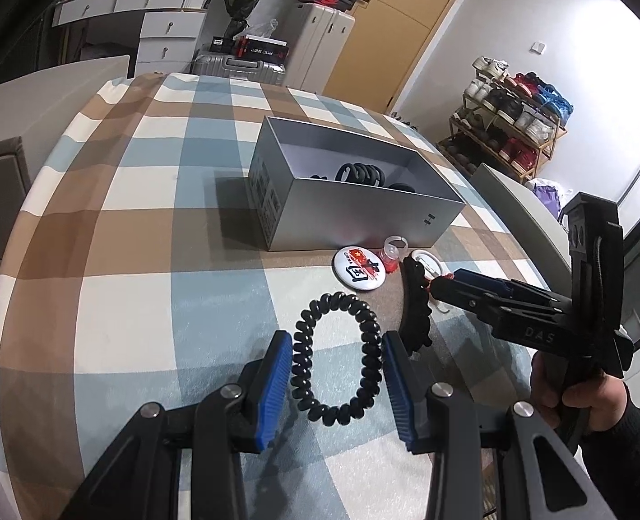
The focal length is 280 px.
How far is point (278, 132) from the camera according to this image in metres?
0.222

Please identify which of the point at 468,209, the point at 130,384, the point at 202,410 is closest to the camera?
the point at 202,410

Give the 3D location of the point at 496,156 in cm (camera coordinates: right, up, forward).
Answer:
(98.0, 59.7, 125.4)

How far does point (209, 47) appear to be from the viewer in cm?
103.1

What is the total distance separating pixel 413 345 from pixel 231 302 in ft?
0.413

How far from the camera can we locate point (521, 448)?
0.043m

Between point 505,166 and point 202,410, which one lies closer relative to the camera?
point 202,410

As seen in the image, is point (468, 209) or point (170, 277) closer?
point (170, 277)

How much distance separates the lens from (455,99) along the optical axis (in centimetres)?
171.1

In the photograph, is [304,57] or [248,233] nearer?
[248,233]

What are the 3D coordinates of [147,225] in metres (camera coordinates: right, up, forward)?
(-0.125, 0.026, 0.172)

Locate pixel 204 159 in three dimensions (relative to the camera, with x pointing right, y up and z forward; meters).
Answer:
(-0.115, 0.099, 0.246)

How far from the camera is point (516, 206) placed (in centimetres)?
45.7

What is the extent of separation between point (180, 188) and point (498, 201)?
1.887 ft

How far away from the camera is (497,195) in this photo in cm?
49.7

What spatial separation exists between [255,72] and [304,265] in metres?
1.320

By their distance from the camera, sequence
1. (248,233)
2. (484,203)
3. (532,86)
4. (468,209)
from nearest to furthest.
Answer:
(248,233) → (468,209) → (484,203) → (532,86)

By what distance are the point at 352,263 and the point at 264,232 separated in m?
0.070

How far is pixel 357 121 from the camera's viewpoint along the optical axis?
50.0 centimetres

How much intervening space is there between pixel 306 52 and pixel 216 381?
5.453 ft

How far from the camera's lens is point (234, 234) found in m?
0.197

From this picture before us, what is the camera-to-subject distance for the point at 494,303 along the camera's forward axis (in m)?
0.156

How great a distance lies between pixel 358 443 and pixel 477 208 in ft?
1.476
